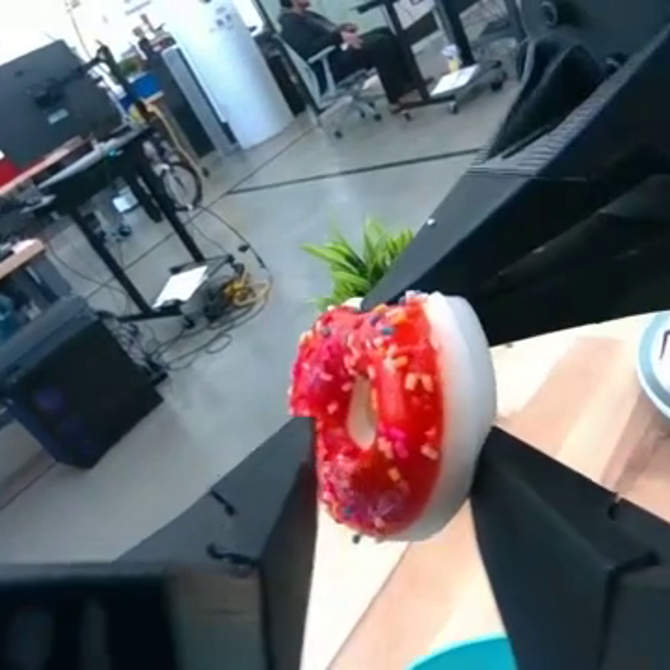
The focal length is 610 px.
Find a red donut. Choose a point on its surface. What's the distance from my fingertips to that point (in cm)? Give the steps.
Where the fingertips would meet: at (399, 446), depth ≈ 11.0 cm
Red donut: at (395, 388), depth ≈ 9.3 cm
Forward = object depth − fingertip depth = 9.3 − 11.0 = -1.7 cm
Right of the fingertips ≈ -0.2 cm
Down from the fingertips ≈ -1.2 cm
Straight-line distance = √(forward² + right² + down²) = √((-1.7)² + (-0.2)² + (-1.2)²) = 2.1 cm
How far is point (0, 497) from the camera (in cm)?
277.3
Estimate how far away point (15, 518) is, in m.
2.564
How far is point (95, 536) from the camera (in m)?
2.200
